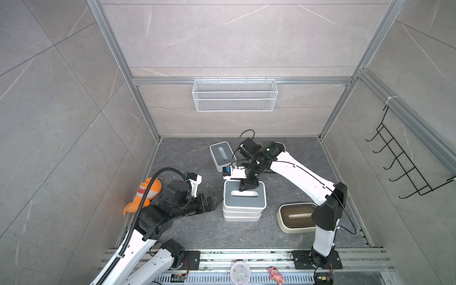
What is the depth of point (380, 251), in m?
0.784
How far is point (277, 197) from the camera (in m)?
0.945
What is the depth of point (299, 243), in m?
0.801
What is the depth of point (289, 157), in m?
0.543
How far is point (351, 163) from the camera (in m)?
0.995
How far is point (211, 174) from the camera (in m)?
1.039
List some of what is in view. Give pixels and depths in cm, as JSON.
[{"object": "bamboo lid tissue box", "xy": [227, 212], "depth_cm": 80.1}]
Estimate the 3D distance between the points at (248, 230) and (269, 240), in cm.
10.6
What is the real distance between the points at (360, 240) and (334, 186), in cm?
55.8
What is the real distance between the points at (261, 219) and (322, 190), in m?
0.469
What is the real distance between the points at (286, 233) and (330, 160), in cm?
62.5
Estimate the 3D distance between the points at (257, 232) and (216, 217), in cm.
21.3
